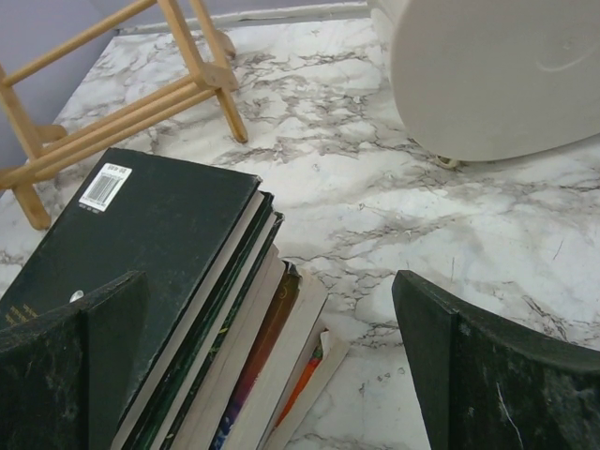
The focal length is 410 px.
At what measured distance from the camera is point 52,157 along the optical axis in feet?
1.737

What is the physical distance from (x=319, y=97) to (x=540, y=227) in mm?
298

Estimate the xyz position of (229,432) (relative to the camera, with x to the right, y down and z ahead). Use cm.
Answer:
(-3.9, 11.5, 22.1)

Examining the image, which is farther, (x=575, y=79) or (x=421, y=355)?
(x=575, y=79)

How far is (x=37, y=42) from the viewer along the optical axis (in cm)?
74.1

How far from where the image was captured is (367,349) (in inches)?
14.00

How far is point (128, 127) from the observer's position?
19.77 inches

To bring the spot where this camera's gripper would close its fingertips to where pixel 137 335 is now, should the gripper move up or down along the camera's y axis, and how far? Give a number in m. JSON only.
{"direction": "down", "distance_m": 0.018}

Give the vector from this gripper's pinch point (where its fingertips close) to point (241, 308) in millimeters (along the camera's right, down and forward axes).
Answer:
(-19, 25, 65)

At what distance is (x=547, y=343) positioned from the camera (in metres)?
0.082

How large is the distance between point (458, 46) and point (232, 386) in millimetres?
249

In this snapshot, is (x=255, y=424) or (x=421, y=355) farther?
(x=255, y=424)

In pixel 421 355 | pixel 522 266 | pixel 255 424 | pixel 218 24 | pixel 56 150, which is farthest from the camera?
pixel 218 24

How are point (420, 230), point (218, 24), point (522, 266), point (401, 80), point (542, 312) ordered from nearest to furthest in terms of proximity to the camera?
point (401, 80) → point (542, 312) → point (522, 266) → point (420, 230) → point (218, 24)

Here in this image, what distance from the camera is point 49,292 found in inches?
8.84

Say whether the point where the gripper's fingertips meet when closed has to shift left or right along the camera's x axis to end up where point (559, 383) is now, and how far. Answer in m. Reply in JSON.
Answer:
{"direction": "right", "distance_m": 0.050}

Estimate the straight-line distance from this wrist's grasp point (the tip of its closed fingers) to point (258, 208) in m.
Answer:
0.064

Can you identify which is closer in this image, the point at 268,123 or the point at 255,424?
the point at 255,424

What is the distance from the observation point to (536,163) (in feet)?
1.244

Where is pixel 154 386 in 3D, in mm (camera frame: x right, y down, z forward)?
(-64, 71, 175)

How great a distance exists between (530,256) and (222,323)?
0.899 ft

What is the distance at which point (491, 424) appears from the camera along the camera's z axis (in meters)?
0.081

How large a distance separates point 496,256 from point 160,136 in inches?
19.04

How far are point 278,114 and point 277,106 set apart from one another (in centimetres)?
1.5

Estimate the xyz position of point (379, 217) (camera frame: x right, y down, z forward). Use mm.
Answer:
(79, -7, 412)

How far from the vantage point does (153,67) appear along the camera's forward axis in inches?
27.93

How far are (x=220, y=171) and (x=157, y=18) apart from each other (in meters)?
0.730
